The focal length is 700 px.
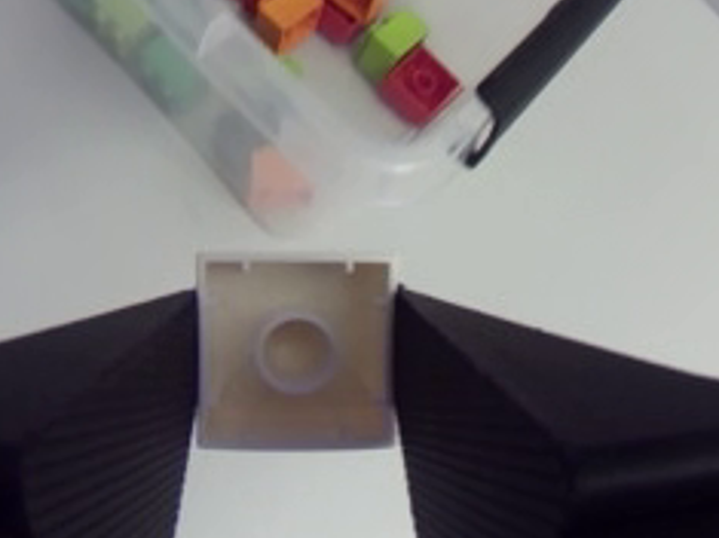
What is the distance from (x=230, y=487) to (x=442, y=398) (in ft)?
0.860

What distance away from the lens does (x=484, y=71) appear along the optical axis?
0.360m

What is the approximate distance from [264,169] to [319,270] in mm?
168

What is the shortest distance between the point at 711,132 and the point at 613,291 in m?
0.155

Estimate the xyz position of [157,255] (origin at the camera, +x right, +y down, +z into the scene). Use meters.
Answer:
(-0.099, -0.005, 0.336)

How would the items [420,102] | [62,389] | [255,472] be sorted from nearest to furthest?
1. [62,389]
2. [255,472]
3. [420,102]

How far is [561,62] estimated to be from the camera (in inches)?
8.05

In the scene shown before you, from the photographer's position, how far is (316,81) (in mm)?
376

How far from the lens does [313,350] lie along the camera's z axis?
0.110 m

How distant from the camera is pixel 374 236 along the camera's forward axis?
1.203ft

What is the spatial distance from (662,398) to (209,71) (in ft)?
0.523

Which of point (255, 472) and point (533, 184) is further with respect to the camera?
point (533, 184)

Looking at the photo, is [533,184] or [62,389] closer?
[62,389]

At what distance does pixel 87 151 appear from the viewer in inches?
13.29

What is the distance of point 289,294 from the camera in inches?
4.28

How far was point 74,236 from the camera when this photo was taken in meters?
0.326

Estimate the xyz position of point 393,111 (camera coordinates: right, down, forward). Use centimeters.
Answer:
(1.9, -8.8, 38.2)

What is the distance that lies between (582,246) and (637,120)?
0.345 feet

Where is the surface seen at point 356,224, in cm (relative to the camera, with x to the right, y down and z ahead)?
(-0.2, -2.3, 36.6)

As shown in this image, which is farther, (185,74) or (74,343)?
(185,74)

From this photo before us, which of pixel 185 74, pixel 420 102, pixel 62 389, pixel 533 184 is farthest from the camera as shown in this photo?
pixel 533 184

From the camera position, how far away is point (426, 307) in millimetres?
96

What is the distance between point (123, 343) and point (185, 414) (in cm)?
2.8
